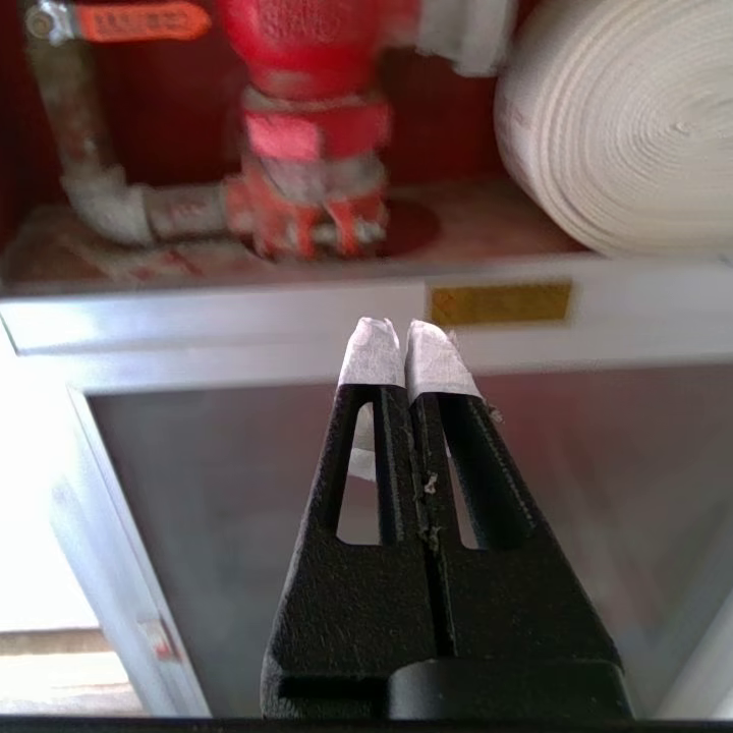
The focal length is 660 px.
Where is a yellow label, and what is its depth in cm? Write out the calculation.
Pixel: (499, 302)
Edge pixels: (425, 307), (574, 299)
Size in the image = sqrt((574 - 425)^2 + (307 - 299)^2) = 149 px
Physical size: about 9.4 cm
Depth = focal length * physical size / size in the image = 660 * 9.4 / 149 = 41.6 cm
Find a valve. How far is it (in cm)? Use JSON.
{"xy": [312, 41], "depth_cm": 35.4}
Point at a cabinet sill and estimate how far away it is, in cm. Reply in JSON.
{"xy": [200, 316], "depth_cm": 41.7}
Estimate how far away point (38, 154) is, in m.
0.523
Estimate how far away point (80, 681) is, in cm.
111.5
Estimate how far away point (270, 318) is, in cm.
41.9
